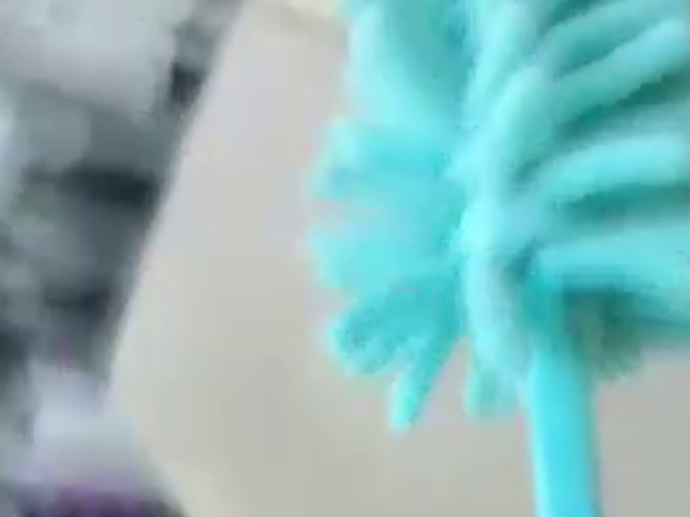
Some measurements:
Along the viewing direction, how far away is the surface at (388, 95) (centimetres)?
roughly 16.3 centimetres

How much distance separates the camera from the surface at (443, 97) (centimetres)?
roughly 16.0 centimetres

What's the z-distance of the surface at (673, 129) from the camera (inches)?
roughly 5.7 inches

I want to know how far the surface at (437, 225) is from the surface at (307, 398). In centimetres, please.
roughly 44.4 centimetres

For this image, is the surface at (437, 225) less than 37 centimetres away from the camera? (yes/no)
yes

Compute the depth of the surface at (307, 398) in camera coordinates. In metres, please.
roughly 0.588 metres

